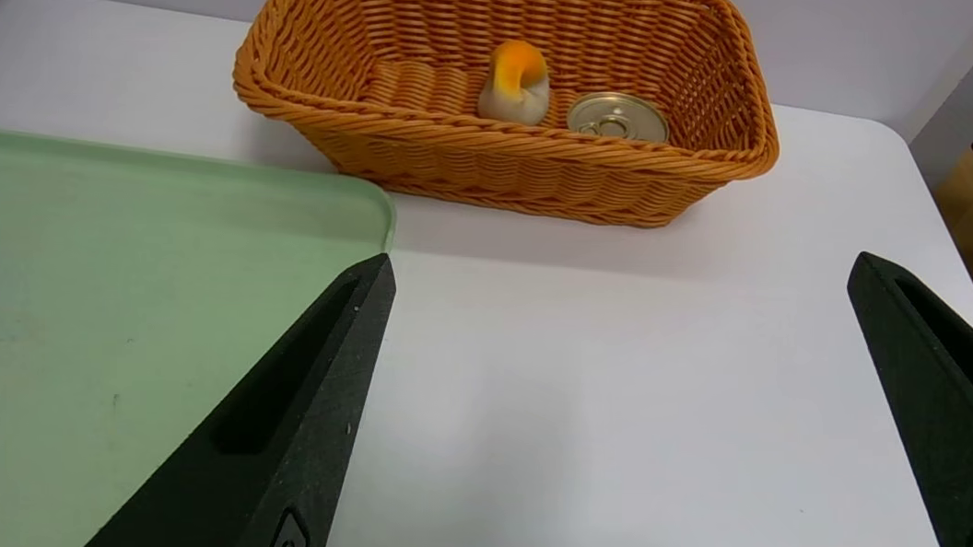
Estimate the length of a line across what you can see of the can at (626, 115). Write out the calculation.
Physical size ~ 6.4 cm
Opposite edges: (570, 110), (665, 120)
Size in pixels = sqrt((665 - 570)**2 + (120 - 110)**2) = 96 px
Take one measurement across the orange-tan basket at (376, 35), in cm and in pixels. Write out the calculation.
Physical size ~ 29.4 cm
Opposite edges: (246, 39), (773, 125)
Size in pixels = sqrt((773 - 246)**2 + (125 - 39)**2) = 534 px
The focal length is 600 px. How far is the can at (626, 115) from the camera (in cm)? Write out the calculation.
Distance from the camera = focal length * physical size / size in pixels = 600 * 6.4 / 96 = 40.0 cm
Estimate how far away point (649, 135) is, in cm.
38.9
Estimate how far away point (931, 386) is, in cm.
9.5
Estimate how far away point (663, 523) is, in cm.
28.7
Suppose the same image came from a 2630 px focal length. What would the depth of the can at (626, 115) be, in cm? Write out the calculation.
Distance from the camera = focal length * physical size / size in pixels = 2630 * 6.4 / 96 = 175.3 cm
